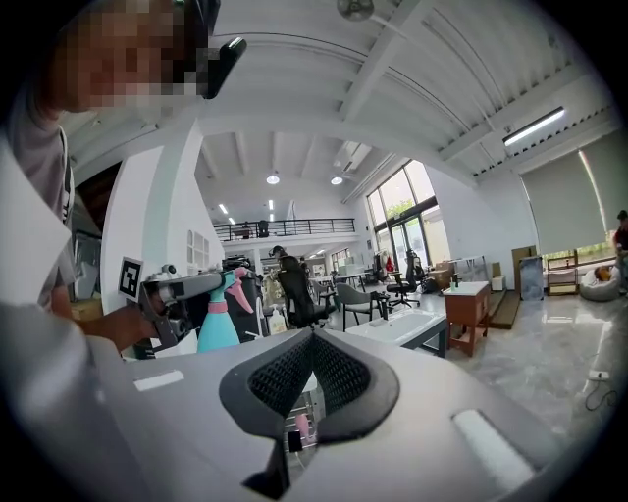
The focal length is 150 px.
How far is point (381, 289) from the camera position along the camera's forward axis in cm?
510.1

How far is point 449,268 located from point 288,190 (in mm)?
7643

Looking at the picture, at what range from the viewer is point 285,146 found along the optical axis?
538.2 cm

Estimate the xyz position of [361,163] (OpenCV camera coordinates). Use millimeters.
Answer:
(2074, -4111, 6001)

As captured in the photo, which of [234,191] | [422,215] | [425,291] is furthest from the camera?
[234,191]

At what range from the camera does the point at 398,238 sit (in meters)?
5.695

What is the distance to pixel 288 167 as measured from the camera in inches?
261.71

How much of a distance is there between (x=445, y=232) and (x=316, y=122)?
452.5cm

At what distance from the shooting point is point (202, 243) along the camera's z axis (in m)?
2.464

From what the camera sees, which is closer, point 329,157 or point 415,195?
point 415,195

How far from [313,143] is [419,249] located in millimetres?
5748

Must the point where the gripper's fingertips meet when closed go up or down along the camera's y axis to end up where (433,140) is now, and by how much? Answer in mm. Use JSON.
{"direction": "up", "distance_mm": 1779}

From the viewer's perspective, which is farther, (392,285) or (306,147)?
(306,147)

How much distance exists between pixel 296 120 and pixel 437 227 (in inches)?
199.34

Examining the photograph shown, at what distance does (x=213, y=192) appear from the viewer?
634.7cm

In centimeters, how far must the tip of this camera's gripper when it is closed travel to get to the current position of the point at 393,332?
112.2

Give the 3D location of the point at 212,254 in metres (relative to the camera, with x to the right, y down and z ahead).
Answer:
(-2.370, 0.023, 3.004)

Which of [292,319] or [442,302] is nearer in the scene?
[292,319]

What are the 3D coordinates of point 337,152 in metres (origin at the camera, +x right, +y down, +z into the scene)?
(0.926, -4.448, 5.768)

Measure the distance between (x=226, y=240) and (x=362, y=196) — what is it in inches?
276.54

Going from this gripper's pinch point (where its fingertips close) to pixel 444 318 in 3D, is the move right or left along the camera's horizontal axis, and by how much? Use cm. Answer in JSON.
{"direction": "right", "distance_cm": 97.3}

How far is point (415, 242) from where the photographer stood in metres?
4.903

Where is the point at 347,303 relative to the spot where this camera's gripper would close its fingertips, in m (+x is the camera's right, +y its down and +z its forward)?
(0.394, 0.556, 1.628)

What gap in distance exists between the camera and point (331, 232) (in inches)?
294.63

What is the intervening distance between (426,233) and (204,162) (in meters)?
9.202

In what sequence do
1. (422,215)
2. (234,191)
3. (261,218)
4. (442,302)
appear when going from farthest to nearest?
1. (261,218)
2. (234,191)
3. (422,215)
4. (442,302)

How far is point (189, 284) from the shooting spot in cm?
15.7
